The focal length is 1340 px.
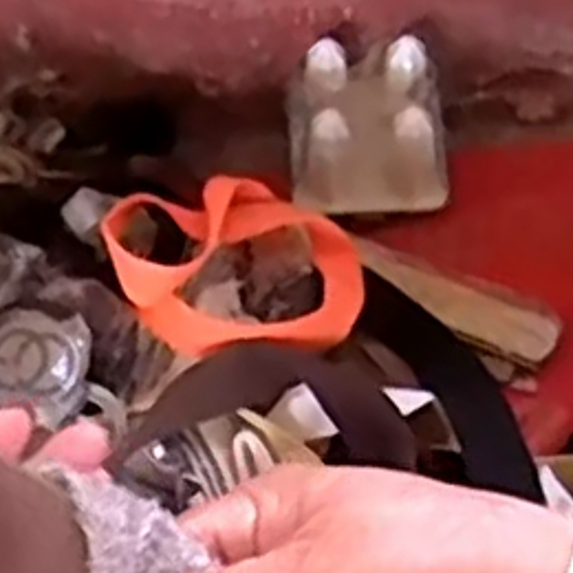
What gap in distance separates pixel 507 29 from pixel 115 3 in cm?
31.3

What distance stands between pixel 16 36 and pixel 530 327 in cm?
46.4

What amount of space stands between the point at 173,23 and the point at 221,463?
408mm

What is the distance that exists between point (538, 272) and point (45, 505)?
802 millimetres

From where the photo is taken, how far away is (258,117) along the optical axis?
1174 mm

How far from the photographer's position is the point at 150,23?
105.3 cm

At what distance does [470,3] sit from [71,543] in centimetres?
79.4

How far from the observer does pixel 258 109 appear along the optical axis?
46.09 inches

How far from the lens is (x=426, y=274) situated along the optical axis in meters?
1.025

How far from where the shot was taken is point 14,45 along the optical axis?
1.076m

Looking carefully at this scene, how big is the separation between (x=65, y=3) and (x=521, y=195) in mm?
397

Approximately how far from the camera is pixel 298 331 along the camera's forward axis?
80.6 cm

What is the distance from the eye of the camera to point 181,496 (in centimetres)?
80.2

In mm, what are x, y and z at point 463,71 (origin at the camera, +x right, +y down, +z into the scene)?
(146, -177, 1110)

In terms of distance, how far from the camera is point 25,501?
343mm

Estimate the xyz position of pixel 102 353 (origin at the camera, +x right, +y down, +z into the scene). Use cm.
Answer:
(-11.7, 4.3, 84.6)

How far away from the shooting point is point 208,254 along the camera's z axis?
0.834 meters

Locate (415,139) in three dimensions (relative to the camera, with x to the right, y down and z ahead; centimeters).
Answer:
(9.6, -10.9, 100.1)

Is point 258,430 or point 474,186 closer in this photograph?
point 258,430
